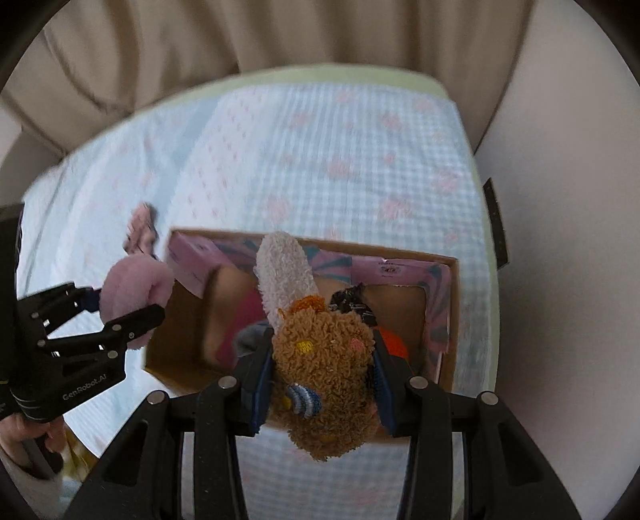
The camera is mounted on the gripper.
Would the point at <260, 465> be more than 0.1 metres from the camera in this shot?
yes
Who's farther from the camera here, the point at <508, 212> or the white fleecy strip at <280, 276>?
Given the point at <508, 212> and the white fleecy strip at <280, 276>, the farther one from the lens is the point at <508, 212>.
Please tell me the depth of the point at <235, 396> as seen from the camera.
In this image, the depth of the point at <235, 396> is roughly 0.071 metres.
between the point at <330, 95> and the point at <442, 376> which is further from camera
Of the point at <330, 95> and the point at <442, 376>, the one farther from the camera is the point at <330, 95>.
